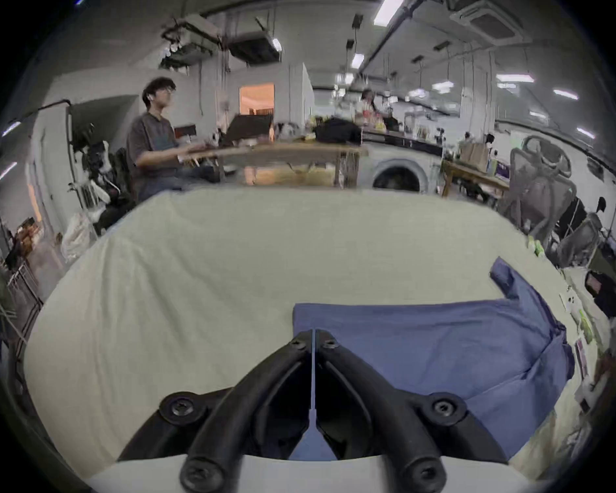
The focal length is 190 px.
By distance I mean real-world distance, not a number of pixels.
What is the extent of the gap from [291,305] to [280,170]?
1533 mm

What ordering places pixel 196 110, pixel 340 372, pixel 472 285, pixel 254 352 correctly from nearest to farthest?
pixel 340 372 < pixel 254 352 < pixel 472 285 < pixel 196 110

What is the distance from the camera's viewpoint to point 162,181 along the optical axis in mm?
851

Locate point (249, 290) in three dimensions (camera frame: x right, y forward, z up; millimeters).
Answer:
(-96, 290, -71)

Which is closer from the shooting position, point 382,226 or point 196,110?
point 382,226

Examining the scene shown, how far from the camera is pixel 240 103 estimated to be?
172.15 inches

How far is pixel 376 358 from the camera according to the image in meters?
0.20

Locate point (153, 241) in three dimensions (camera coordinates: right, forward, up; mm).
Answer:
(-415, 388, 15)

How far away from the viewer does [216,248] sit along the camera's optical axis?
0.38m

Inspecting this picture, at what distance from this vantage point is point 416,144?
919 mm

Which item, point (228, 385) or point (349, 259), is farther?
point (349, 259)

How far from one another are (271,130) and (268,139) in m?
0.24

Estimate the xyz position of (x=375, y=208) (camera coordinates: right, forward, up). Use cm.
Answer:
(22.7, 59.7, 13.0)

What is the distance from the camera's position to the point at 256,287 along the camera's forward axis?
29.4 cm

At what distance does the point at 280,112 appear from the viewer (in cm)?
463.7

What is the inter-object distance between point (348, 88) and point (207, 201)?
7.81 meters

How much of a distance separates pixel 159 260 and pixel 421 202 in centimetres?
93.1

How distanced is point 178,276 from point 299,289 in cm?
23.6

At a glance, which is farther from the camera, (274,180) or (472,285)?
(274,180)

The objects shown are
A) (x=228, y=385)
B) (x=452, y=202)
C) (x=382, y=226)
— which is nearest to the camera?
(x=228, y=385)

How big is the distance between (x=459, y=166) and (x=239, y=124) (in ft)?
4.62

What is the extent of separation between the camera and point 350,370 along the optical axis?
0.218 ft

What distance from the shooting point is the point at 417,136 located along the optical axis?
37.19 inches
